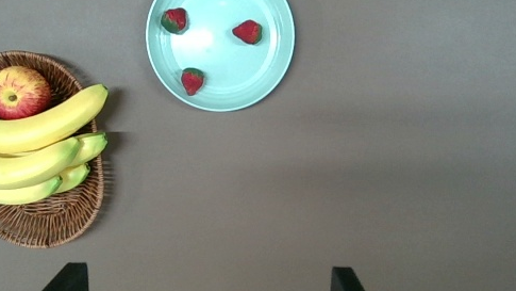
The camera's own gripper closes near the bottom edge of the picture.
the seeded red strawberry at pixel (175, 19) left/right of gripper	left
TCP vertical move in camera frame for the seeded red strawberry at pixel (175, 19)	up
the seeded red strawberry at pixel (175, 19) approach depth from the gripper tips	0.39 m
